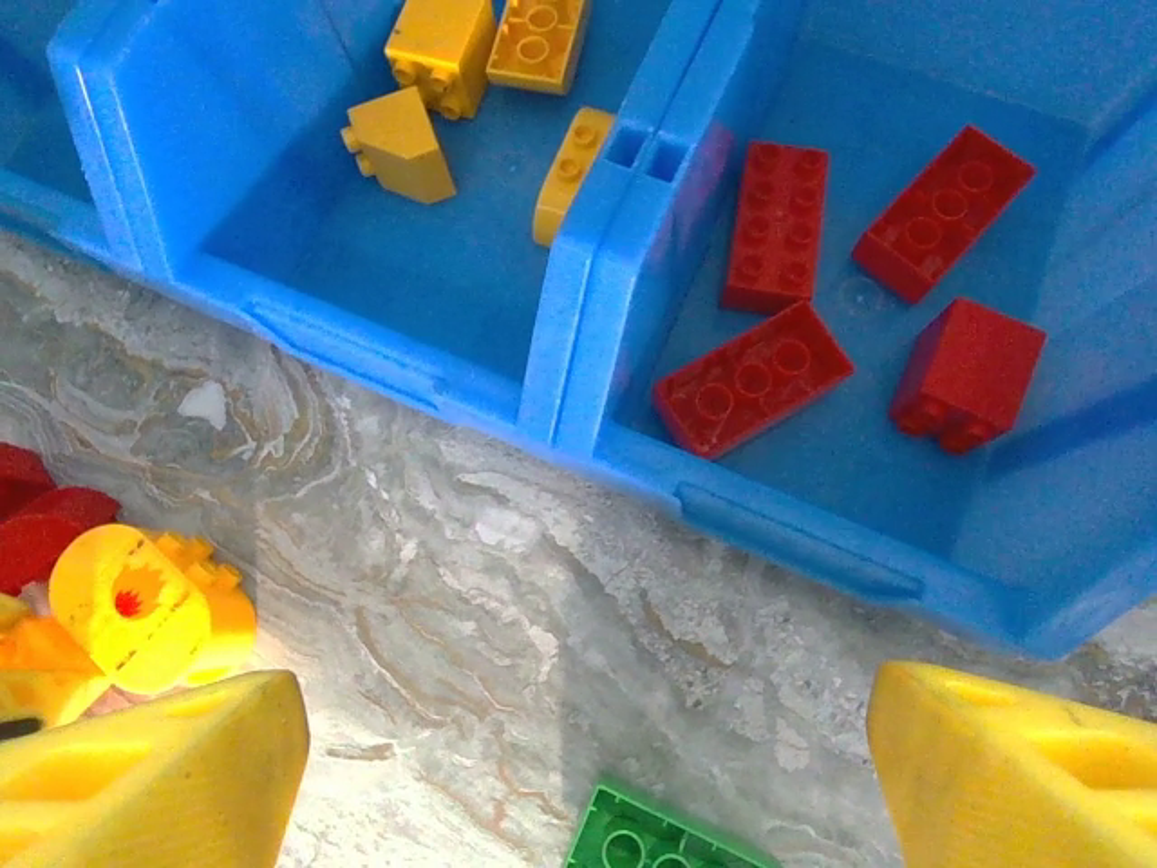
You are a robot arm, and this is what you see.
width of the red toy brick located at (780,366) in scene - 3.3 centimeters
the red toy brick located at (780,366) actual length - 6.7 centimeters
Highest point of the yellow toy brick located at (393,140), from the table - 3.5 centimeters
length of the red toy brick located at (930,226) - 6.8 centimeters
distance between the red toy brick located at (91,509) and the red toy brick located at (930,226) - 33.1 centimeters
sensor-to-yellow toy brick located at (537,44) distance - 28.8 centimeters
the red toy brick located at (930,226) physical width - 3.2 centimeters
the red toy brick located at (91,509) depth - 26.3 centimeters
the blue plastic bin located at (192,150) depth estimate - 22.0 centimeters
